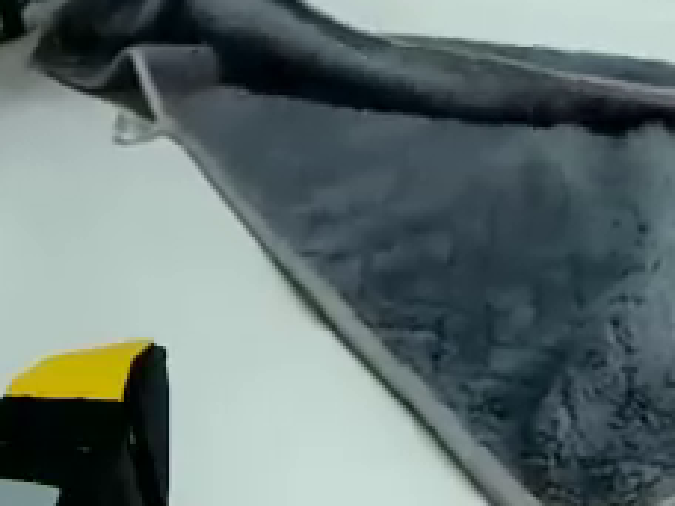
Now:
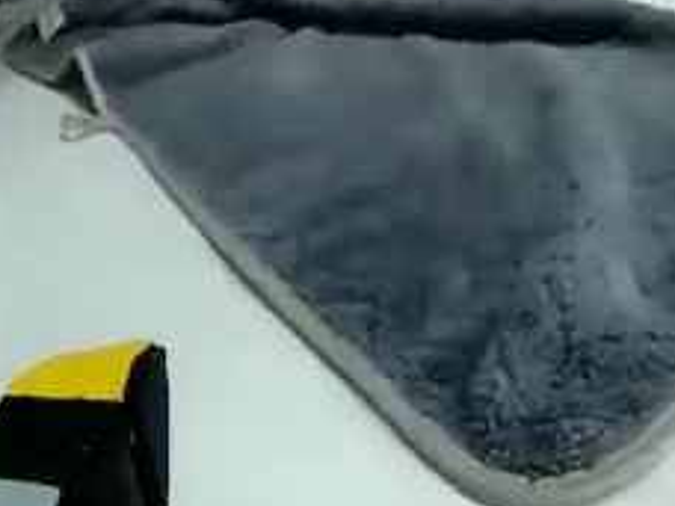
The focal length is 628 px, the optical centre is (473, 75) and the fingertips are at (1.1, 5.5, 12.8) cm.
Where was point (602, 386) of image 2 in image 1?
[661, 429]
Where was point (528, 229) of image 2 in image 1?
[595, 265]
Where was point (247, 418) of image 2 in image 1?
[312, 438]
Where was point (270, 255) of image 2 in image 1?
[334, 276]
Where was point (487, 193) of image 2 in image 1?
[551, 222]
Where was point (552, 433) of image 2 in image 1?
[610, 475]
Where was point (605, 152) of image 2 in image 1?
out of view
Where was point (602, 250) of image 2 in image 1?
[668, 292]
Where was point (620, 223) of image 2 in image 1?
out of view
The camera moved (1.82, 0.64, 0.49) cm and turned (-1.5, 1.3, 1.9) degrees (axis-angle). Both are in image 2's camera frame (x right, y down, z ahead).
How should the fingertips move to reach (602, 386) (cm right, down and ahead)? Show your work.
Match in image 1: (661, 429)
Lens distortion: too large to triangulate
Depth by eye ≈ 14.9 cm
Right of the camera ≈ 3.4 cm
Down from the camera ≈ 8.2 cm
Offset = (right, down, depth) - fingertips = (3.4, 8.2, 14.9) - (1.1, 5.5, 12.8) = (2.3, 2.7, 2.1) cm
Would closing now pinch that exact spot? no
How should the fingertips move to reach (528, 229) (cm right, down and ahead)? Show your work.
Match in image 1: (595, 265)
Lens distortion: too large to triangulate
Depth by eye ≈ 21.7 cm
Right of the camera ≈ 2.0 cm
Down from the camera ≈ 5.5 cm
Offset = (right, down, depth) - fingertips = (2.0, 5.5, 21.7) - (1.1, 5.5, 12.8) = (0.9, 0.0, 8.9) cm
Would closing now pinch that exact spot? no
